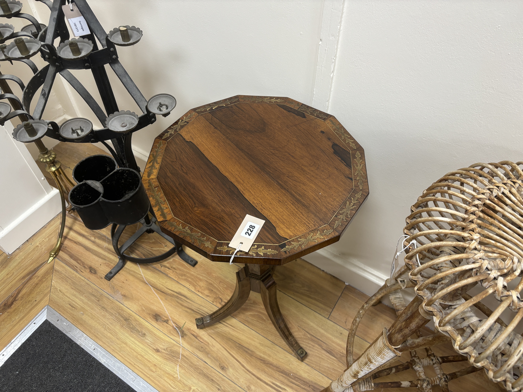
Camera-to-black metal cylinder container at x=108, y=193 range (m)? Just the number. 1.23
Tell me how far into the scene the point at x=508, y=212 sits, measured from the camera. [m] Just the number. 0.78
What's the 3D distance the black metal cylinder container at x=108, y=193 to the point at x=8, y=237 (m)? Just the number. 0.44
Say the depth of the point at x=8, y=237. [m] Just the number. 1.42
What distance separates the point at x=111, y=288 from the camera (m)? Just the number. 1.38
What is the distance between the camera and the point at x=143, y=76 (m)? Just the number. 1.39
